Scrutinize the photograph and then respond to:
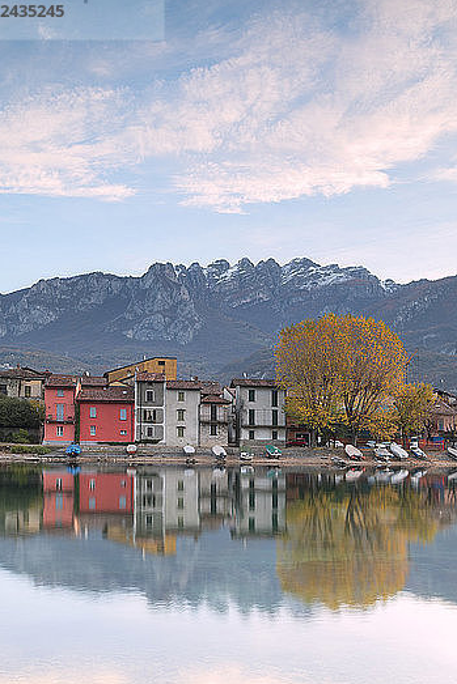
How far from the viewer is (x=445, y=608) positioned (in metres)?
25.9

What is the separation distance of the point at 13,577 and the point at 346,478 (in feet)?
167

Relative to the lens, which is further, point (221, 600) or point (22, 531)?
point (22, 531)

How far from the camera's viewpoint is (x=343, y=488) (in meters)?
65.3

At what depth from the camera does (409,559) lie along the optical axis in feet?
113

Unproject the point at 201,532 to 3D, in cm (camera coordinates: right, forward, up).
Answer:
(-149, 4170, -1040)

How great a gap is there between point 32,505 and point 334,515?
763 inches

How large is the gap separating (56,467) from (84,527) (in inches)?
1539

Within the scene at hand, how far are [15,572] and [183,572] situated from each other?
6629 mm

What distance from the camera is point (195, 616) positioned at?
2417 centimetres

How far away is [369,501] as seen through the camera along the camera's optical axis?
56.0 metres

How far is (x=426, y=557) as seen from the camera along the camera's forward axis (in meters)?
34.8

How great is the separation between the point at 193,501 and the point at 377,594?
28.3 m

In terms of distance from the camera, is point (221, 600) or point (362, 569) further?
point (362, 569)

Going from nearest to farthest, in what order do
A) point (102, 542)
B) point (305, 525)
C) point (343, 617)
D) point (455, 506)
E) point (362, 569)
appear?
point (343, 617)
point (362, 569)
point (102, 542)
point (305, 525)
point (455, 506)

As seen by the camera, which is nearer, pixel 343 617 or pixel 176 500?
pixel 343 617

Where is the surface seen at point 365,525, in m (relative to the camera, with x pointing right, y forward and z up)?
(7.96, 44.41, -10.63)

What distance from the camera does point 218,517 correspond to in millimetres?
47705

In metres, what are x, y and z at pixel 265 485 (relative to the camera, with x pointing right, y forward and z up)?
(3.24, 67.78, -12.76)

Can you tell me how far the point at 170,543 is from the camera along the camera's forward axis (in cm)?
3786

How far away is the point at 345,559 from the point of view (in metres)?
33.7

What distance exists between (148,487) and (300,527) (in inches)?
865

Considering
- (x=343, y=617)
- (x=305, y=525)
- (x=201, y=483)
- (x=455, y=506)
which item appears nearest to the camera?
(x=343, y=617)
